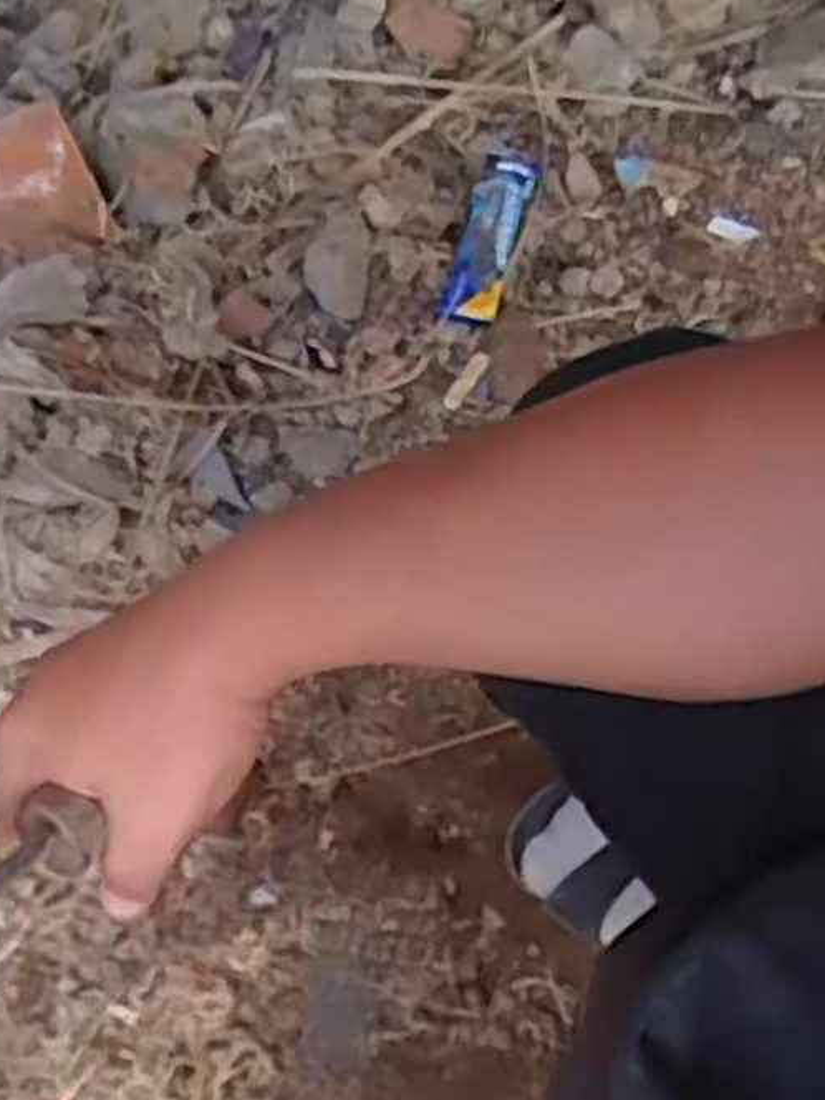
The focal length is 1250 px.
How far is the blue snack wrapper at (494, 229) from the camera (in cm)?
107.0
